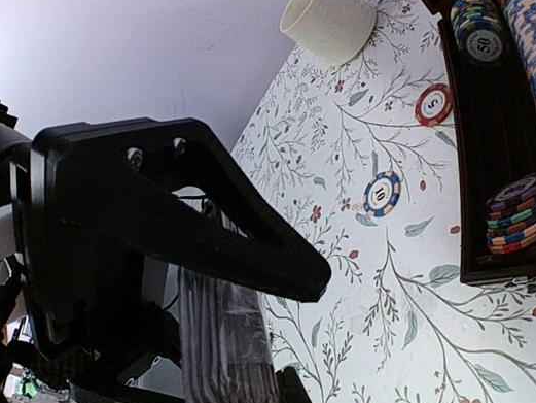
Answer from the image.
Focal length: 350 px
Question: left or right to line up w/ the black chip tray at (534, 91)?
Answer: right

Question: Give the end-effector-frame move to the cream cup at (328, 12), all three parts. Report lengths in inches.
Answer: 3.6 inches right; 5.2 inches up; 13.5 inches forward

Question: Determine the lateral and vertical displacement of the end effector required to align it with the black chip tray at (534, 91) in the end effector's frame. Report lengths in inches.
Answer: 6.0 inches right; 3.2 inches up

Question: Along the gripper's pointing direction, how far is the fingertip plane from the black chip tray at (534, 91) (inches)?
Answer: about 3.4 inches

